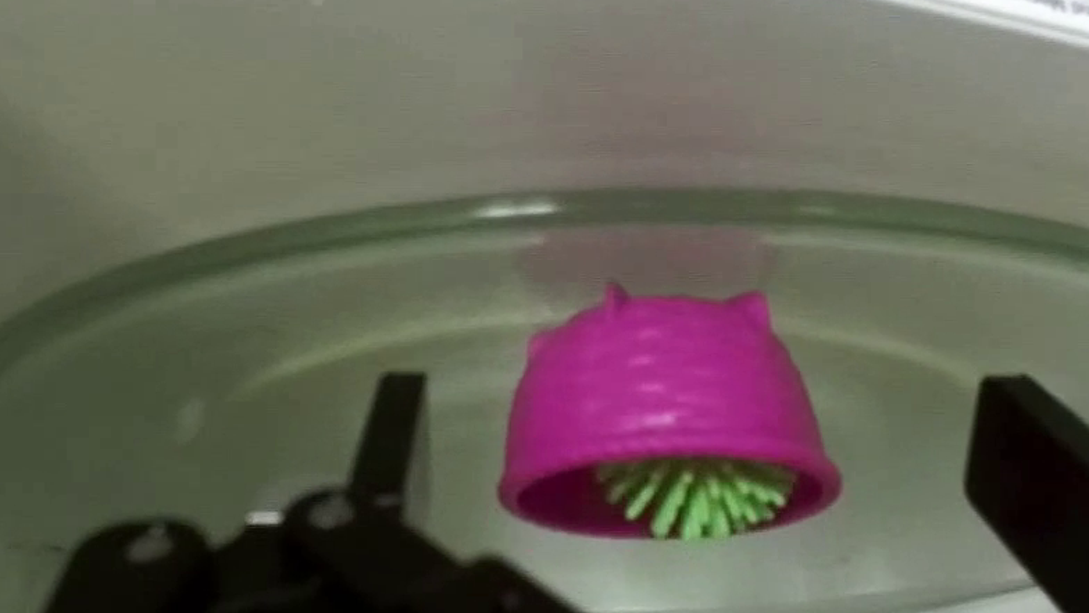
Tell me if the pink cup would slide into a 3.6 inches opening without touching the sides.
Yes

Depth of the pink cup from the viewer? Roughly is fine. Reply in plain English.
The z-distance from the camera to the pink cup is 7 inches.

